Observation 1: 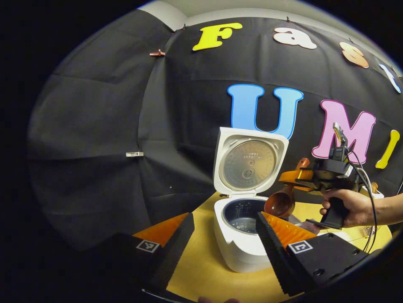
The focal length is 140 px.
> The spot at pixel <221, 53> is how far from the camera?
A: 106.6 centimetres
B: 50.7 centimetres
B
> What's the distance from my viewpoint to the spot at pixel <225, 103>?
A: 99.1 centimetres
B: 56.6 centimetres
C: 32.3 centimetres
B
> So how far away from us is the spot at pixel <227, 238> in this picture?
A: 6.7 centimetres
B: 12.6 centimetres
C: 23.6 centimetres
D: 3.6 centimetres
C
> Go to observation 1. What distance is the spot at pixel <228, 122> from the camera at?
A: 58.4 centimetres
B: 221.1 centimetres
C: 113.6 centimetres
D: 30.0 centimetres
A
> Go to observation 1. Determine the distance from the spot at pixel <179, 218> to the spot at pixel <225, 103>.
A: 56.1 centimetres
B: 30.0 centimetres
A
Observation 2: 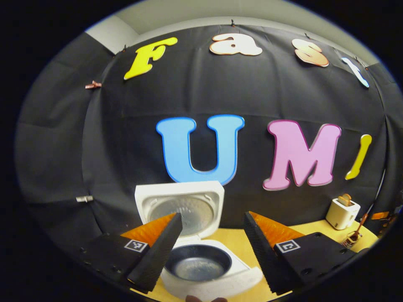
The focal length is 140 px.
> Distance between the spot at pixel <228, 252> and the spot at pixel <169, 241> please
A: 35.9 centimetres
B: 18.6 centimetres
A
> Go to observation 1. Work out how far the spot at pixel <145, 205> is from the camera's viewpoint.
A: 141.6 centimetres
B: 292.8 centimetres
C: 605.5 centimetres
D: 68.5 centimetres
D
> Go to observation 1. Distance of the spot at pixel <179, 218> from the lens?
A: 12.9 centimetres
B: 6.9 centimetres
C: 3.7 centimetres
A
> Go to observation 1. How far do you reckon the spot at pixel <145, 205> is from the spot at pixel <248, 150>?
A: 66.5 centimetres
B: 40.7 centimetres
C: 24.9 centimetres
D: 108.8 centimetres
A
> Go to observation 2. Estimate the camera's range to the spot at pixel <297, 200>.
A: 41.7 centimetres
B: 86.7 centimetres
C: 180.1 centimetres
A
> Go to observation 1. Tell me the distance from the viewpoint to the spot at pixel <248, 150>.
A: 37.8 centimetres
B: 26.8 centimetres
A
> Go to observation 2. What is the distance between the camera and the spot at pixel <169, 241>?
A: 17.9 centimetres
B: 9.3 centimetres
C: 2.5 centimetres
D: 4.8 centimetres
B
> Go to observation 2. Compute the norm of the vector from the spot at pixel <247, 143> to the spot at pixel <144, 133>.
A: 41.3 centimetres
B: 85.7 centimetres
A
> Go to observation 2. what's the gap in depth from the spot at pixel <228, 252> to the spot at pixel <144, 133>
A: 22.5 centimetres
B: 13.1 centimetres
A
